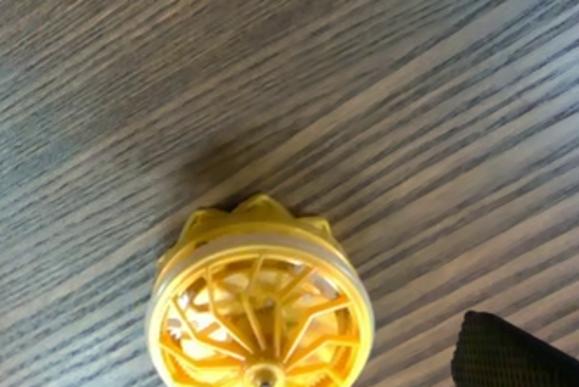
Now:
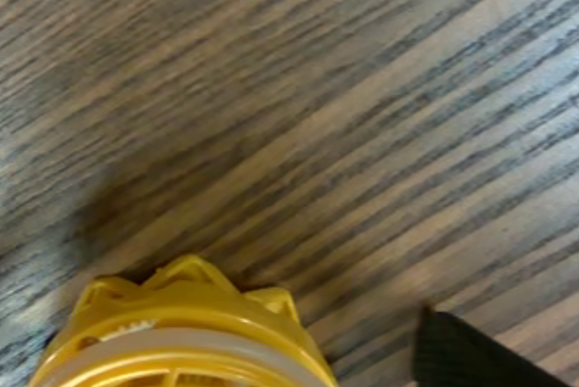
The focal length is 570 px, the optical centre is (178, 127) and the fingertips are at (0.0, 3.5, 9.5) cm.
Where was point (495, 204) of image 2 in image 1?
[466, 162]
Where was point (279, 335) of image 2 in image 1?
[321, 240]
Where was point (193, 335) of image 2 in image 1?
[268, 237]
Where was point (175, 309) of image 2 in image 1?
[256, 223]
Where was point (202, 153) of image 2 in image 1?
[272, 126]
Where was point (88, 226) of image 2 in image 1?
[194, 174]
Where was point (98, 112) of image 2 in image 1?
[205, 99]
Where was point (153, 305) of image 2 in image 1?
[239, 221]
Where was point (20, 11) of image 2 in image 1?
[158, 34]
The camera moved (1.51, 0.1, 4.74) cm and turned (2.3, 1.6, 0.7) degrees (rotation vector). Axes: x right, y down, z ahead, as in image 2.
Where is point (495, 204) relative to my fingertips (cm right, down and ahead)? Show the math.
Same point in image 1: (466, 162)
Lens distortion: small
Without the rotation = (466, 162) rotated by (-2.3, -1.6, -0.7) degrees = (448, 181)
Shift in x = 448 − 495 = -47 px
Pixels from centre = 448 − 178 = 270 px
Depth = (focal length × move right − pixels from centre × move ahead) / shift = (570 × 1.51 − 270 × 4.74) / (-47) = (860.7 − 1279.8) / (-47) = -419.1 / (-47) = 8.9 cm
Right of the camera = (x − centre x) × depth / focal length = (495 − 178) × 8.9 / 570 = 4.9 cm
Down from the camera = (y − centre y) × depth / focal length = (204 − 127) × 8.9 / 570 = 1.2 cm
Offset = (right, down, depth) − fingertips = (4.9, 1.2, 8.9) − (0.0, 3.5, 9.5) = (4.9, -2.3, -0.6) cm
Between the fingers? no
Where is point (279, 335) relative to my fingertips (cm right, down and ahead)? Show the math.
Same point in image 1: (321, 240)
Lens distortion: small
Without the rotation = (321, 240) rotated by (-2.3, -1.6, -0.7) degrees = (307, 261)
Shift in y = 261 − 335 = -74 px
Pixels from centre = 261 − 127 = 134 px
Depth = (focal length × move down − pixels from centre × move ahead) / shift = (570 × 0.1 − 134 × 4.74) / (-74) = (57 − 635.16) / (-74) = -578.16 / (-74) = 7.8 cm
Right of the camera = (x − centre x) × depth / focal length = (279 − 178) × 7.8 / 570 = 1.4 cm
Down from the camera = (y − centre y) × depth / focal length = (335 − 127) × 7.8 / 570 = 2.8 cm
Offset = (right, down, depth) − fingertips = (1.4, 2.8, 7.8) − (0.0, 3.5, 9.5) = (1.4, -0.7, -1.7) cm
Between the fingers? maybe
